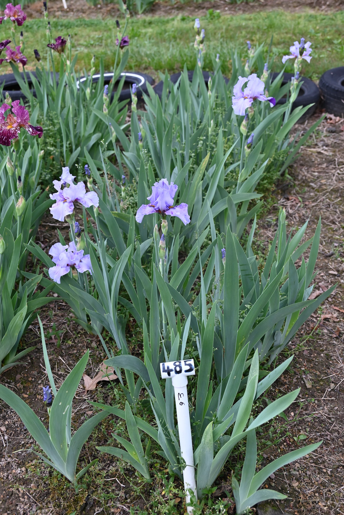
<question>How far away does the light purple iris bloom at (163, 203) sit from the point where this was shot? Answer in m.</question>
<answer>about 1.3m</answer>
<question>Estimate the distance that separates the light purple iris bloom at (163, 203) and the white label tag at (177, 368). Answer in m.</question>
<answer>about 0.4m</answer>
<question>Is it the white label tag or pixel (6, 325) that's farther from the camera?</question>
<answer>pixel (6, 325)</answer>
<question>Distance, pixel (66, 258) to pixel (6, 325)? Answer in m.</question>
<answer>about 0.3m</answer>
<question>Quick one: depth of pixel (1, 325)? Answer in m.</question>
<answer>about 1.6m</answer>
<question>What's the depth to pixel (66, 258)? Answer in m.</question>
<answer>about 1.5m</answer>
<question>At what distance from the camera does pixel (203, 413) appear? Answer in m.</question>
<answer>about 1.4m</answer>
